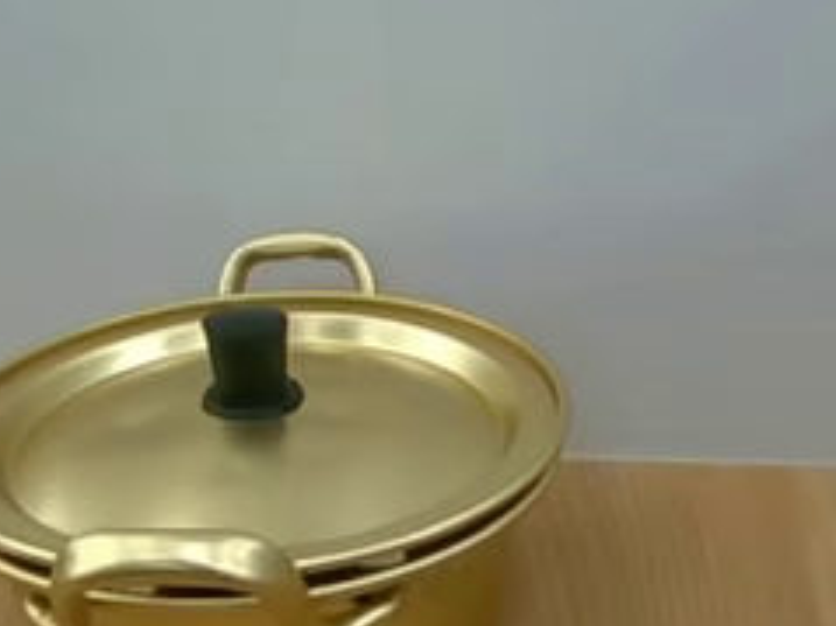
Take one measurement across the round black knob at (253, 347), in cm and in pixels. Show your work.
Physical size ~ 3.0 cm
Opposite edges: (253, 306), (253, 417)
Size in pixels = 417 - 306 = 111 px
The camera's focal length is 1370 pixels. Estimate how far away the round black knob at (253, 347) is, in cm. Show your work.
Distance from the camera = focal length * physical size / size in pixels = 1370 * 3.0 / 111 = 37.0 cm
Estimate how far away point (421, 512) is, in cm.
32.0
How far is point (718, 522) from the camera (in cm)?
46.0
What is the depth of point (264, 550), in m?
0.29
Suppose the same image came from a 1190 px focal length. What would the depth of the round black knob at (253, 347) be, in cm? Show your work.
Distance from the camera = focal length * physical size / size in pixels = 1190 * 3.0 / 111 = 32.2 cm
